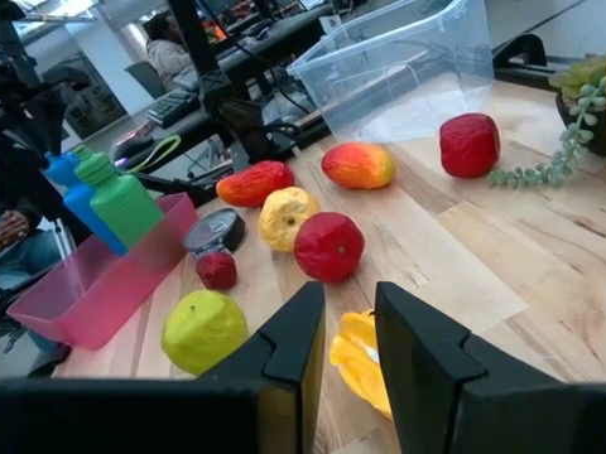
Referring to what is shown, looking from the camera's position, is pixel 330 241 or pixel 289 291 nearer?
pixel 330 241

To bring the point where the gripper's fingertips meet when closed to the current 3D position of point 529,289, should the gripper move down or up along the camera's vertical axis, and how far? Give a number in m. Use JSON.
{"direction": "down", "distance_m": 0.027}

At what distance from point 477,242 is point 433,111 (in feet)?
0.786

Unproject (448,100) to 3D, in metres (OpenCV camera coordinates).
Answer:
(0.183, -0.159, 0.511)

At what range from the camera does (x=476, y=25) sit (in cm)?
51.4

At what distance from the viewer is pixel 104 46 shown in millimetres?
4927

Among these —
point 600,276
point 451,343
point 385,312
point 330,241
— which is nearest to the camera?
point 451,343

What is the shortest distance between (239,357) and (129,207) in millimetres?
544

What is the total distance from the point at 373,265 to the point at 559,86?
0.240m

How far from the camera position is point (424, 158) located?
1.699ft

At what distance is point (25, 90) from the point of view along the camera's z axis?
555 mm

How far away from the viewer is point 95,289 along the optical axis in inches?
20.15

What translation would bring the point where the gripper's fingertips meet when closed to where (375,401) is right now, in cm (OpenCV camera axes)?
(3.1, 8.5, 13.4)

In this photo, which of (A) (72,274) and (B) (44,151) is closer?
(B) (44,151)

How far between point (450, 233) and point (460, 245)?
0.069 feet

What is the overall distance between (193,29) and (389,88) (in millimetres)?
335

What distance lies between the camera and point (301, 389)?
6.0 cm

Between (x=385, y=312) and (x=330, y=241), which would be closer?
(x=385, y=312)

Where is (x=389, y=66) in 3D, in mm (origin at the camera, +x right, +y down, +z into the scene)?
(109, -201, 511)

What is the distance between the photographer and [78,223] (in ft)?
2.374

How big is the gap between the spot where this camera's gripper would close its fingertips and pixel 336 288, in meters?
0.295

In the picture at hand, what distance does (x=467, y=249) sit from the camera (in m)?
0.360

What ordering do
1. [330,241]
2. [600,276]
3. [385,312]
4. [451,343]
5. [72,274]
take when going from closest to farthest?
[451,343], [385,312], [600,276], [330,241], [72,274]

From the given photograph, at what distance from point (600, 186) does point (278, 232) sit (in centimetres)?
30.7

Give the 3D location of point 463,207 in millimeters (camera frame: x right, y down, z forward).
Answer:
(161, -19, 405)

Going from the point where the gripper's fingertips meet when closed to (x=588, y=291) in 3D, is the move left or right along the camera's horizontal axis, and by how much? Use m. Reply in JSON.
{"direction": "right", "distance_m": 0.183}

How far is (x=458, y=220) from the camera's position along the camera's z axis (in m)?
0.396
